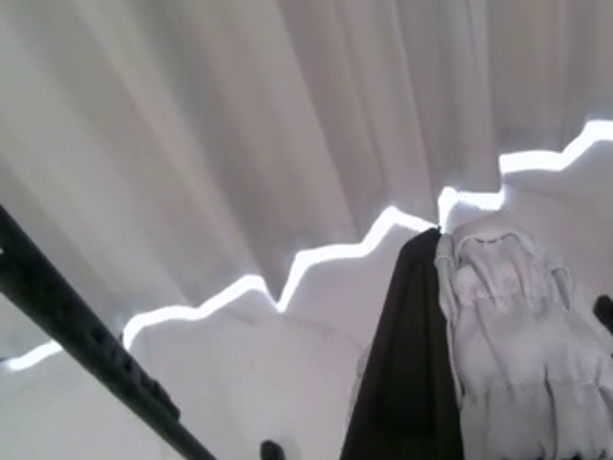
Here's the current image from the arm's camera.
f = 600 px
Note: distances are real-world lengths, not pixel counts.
The distance of pixel (382, 267) from pixel (155, 194) is about 1.7 feet.
The camera is separated from pixel (316, 8) by 3.6 feet.
Looking through the camera, pixel (134, 380) is about 2.1 feet away.
